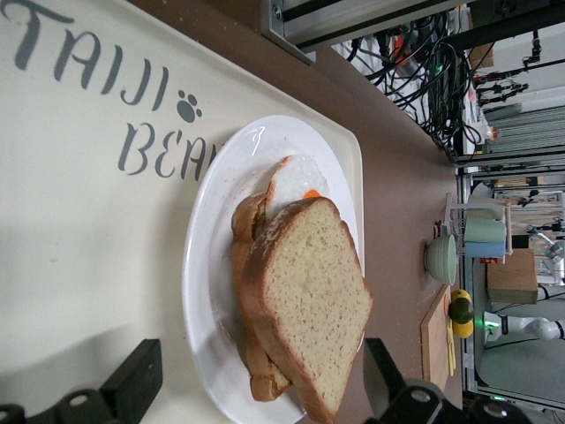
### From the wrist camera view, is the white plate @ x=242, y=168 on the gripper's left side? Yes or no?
yes

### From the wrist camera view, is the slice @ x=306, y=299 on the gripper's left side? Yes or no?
no

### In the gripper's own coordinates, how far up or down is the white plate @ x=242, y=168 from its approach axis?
up 8.8 cm

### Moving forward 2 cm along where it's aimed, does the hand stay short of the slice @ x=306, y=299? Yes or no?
yes

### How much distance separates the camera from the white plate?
approximately 23.1 cm

